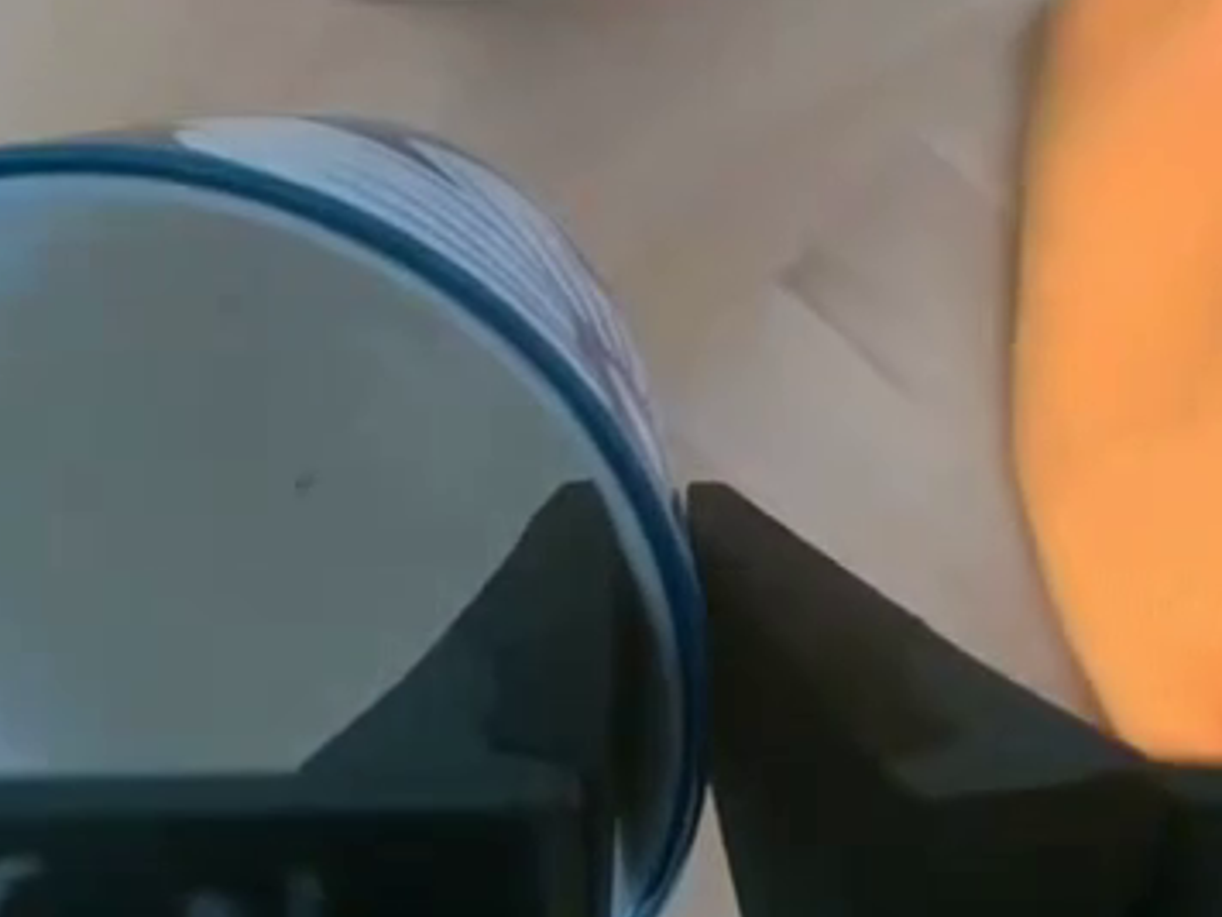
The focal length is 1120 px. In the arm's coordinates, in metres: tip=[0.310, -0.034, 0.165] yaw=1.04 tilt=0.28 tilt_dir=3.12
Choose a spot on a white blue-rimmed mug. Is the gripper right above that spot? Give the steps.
White blue-rimmed mug: at (118, 413)
Going straight down, the gripper lands at: (647, 550)
Error right in the picture ≈ -0.056 m
Error up in the picture ≈ 0.012 m
Picture right, in the arm's axes = (cos(yaw), sin(yaw)) = (cos(1.04), sin(1.04)) = (0.506, 0.862)
Picture up, in the arm's axes = (-sin(yaw), cos(yaw)) = (-0.862, 0.506)
Move = error right × picture right + error up × picture up = -0.056 × (0.506, 0.862) + 0.012 × (-0.862, 0.506) = (-0.039, -0.042) m
Target = tip + move = (0.310, -0.034) + (-0.039, -0.042) = (0.271, -0.076) m
Distance to move = √((-0.039)² + (-0.042)²) = 0.057 m
Lined up (within 0.02 m)? 0.057 ≥ 0.02, so no
